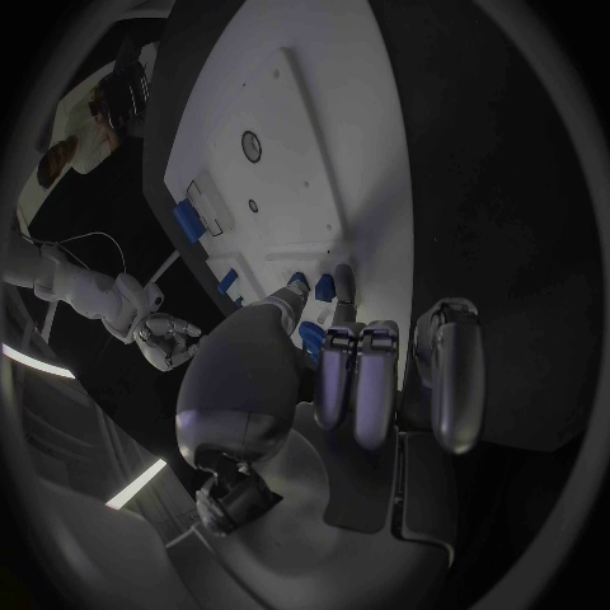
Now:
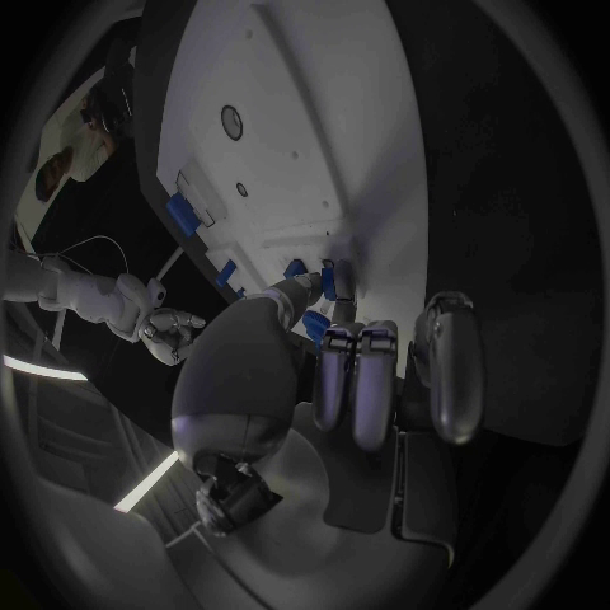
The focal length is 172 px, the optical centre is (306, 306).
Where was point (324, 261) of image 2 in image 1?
[324, 275]
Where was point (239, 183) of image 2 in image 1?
[251, 200]
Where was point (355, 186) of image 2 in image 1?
[354, 214]
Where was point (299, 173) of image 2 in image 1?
[308, 199]
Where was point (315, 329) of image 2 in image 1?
[311, 339]
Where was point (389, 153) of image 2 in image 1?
[384, 189]
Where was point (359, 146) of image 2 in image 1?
[360, 182]
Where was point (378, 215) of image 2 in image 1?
[372, 239]
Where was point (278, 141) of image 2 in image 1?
[293, 170]
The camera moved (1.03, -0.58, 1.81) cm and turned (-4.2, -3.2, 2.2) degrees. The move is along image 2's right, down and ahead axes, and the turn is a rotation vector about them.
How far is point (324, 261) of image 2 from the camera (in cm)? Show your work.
In image 1: (324, 275)
Lens distortion: too large to triangulate
Depth ≈ 14.4 cm
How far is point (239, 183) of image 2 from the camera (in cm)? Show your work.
In image 1: (251, 200)
Lens distortion: too large to triangulate
Depth ≈ 13.1 cm
